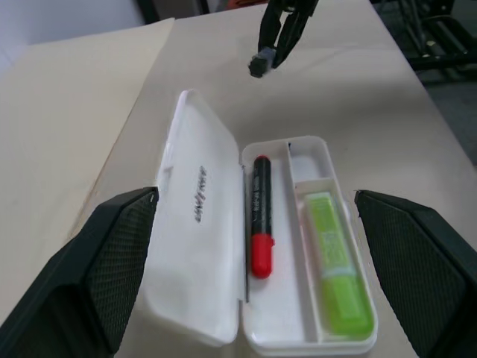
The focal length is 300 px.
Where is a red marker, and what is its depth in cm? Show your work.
Location: (260, 213)
Endpoints: (250, 217), (270, 217)
Size in the image = 270 - 250 = 20 px
Real size ≈ 1.6 cm
Depth = focal length * real size / size in the image = 300 * 1.6 / 20 = 24.0 cm
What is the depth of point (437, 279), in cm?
6.3
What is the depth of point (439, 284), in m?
0.062
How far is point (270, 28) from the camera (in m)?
0.314
